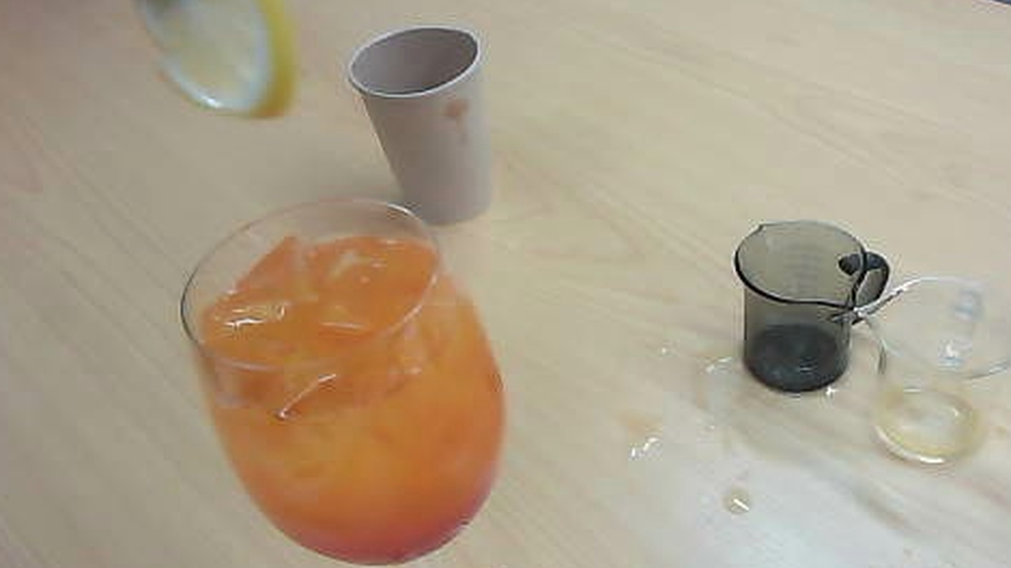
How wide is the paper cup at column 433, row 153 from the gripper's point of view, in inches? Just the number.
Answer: 2.4
